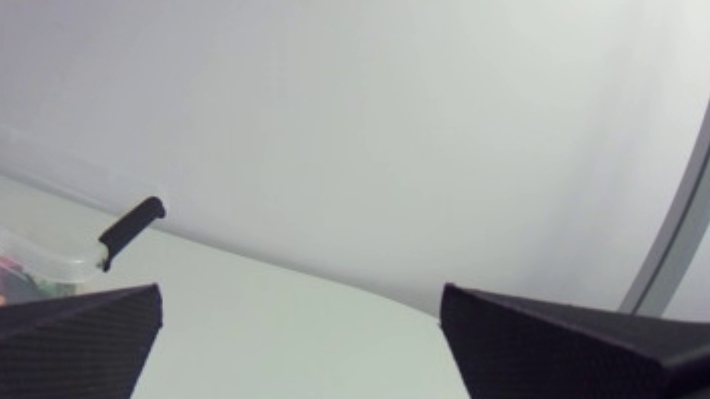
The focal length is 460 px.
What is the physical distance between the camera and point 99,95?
625mm

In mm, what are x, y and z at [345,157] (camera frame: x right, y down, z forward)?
(-14, -65, 703)

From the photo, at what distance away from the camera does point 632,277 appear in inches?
33.35

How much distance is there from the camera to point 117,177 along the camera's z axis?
420 millimetres

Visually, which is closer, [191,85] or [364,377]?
[364,377]

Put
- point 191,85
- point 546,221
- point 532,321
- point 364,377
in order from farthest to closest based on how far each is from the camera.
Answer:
point 546,221 → point 191,85 → point 364,377 → point 532,321

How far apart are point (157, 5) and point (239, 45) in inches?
5.68

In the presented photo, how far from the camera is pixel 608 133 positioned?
734mm

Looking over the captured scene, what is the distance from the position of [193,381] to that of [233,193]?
1.114ft

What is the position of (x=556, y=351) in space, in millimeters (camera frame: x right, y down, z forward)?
(32, 24, 65)

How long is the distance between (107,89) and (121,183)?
296 mm

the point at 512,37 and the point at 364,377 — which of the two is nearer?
the point at 364,377

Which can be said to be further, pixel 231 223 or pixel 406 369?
pixel 231 223

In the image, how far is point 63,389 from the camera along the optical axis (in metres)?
0.056

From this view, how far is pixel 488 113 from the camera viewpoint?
701mm

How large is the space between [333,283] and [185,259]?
246 millimetres

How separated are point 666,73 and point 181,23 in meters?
0.869

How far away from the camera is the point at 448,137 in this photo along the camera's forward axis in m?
0.707

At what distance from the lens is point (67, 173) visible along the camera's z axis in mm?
417

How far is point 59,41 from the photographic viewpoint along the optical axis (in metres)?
0.586

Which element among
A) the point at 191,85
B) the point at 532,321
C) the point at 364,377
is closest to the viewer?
the point at 532,321

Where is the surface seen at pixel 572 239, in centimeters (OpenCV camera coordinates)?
(41.5, 7.9, 79.8)

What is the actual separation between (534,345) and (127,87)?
2.305ft
